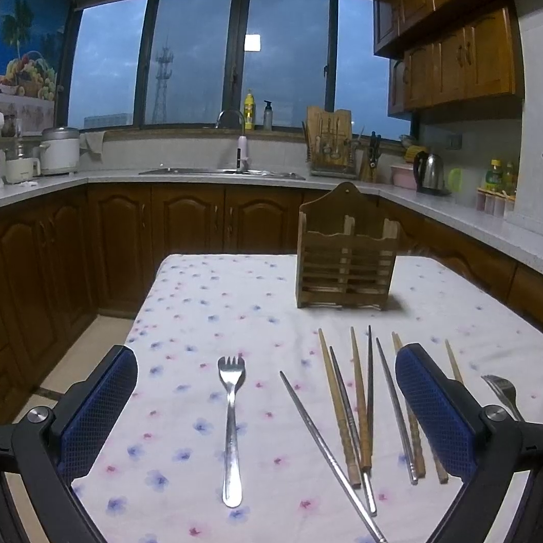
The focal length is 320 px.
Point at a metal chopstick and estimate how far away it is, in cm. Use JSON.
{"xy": [365, 517], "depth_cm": 16.1}
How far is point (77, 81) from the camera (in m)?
1.785
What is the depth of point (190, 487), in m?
0.185
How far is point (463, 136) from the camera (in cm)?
145.6
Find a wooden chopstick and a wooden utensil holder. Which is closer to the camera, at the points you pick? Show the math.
Wooden chopstick: at (328, 364), depth ~ 33.8 cm
Wooden utensil holder: at (348, 241), depth ~ 44.0 cm
Depths: 33.8 < 44.0
Answer: wooden chopstick
